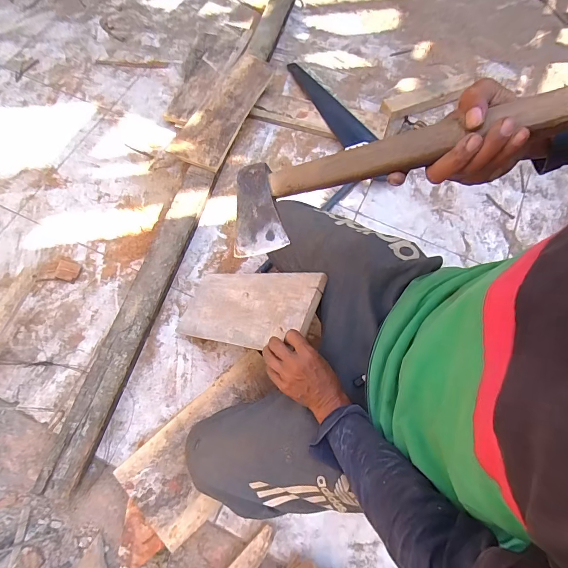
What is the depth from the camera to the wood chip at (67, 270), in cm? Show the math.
Edges: (55, 268), (80, 273)
Real span across the view ~ 6.2 cm
Apparent span = sqrt((80 - 55)**2 + (273 - 268)**2) = 25 px
Focal length ~ 340 px
Distance = focal length * real span / apparent span = 340 * 6.2 / 25 = 84.3 cm
